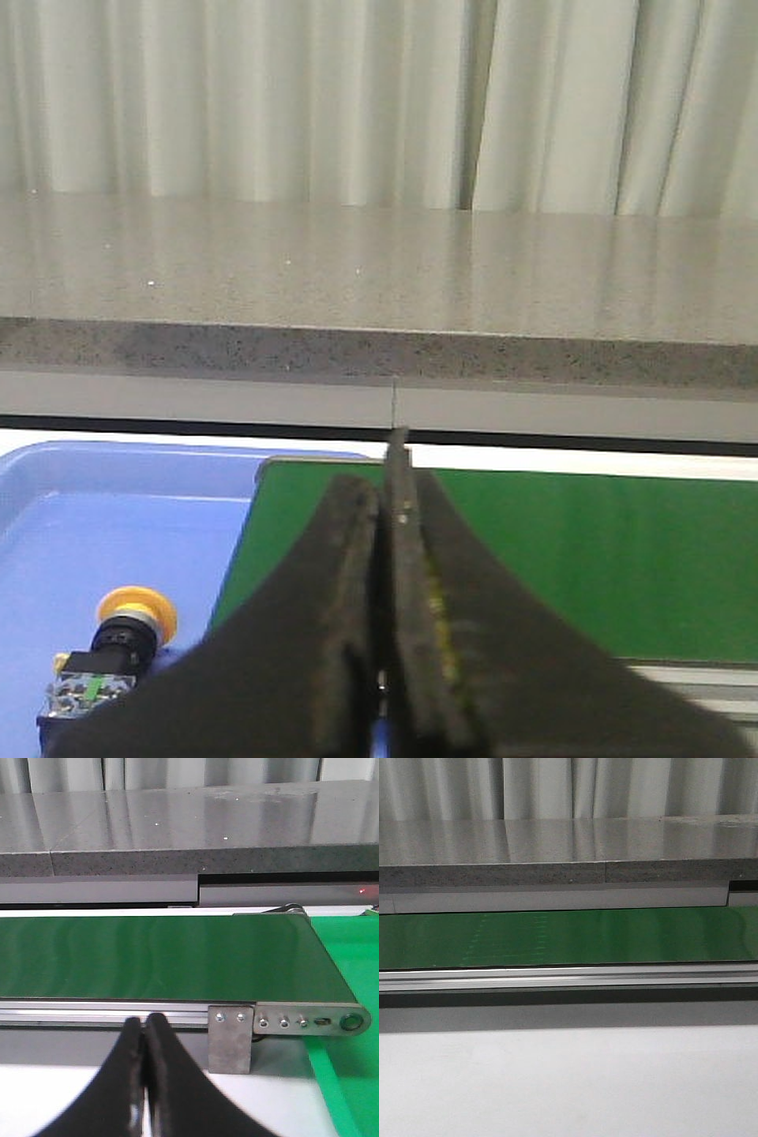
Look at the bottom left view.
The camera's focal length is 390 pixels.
### The metal bracket at pixel (230, 1038) less wide than 0.7 inches? Return a boolean.
false

### Quick one: the green tray at pixel (365, 995) or the metal bracket at pixel (230, 1038), which is farther out from the camera?
The green tray is farther.

